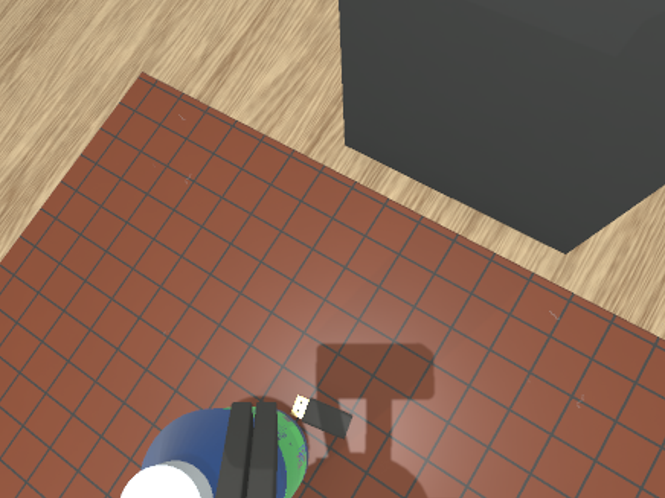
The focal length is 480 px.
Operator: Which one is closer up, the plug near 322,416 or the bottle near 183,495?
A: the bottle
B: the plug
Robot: A
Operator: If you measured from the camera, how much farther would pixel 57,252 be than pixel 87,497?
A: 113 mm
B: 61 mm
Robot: B
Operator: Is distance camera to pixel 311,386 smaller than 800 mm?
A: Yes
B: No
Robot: A
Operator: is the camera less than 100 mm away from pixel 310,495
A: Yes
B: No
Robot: B
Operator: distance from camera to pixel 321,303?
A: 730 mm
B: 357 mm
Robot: B
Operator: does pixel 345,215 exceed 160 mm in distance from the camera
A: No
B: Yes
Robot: B
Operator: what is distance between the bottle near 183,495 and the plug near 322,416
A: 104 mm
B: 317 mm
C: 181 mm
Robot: C
